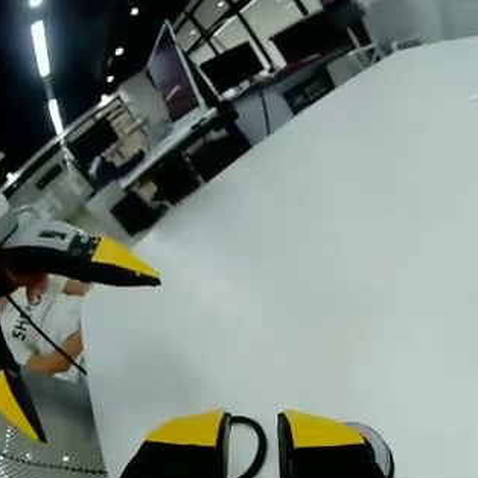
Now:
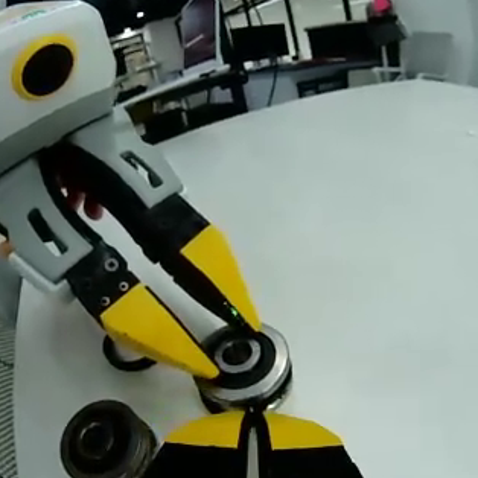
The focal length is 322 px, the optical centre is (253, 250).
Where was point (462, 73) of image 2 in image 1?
[432, 29]
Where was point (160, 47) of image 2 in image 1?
[141, 103]
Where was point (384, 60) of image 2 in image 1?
[354, 41]
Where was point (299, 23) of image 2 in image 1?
[261, 35]
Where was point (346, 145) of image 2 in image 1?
[362, 157]
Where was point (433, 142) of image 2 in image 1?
[445, 121]
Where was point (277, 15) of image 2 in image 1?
[238, 35]
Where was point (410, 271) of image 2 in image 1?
out of view
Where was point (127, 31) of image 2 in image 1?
[104, 98]
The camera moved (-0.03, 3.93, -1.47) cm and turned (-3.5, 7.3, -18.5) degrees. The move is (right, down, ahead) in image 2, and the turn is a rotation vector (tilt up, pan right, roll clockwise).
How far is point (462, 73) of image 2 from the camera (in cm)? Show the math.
In image 1: (432, 29)
Lens distortion: too large to triangulate
Depth ≈ 143.9 cm
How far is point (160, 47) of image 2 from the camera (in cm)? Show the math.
In image 1: (141, 103)
Lens distortion: too large to triangulate
Depth ≈ 368.3 cm
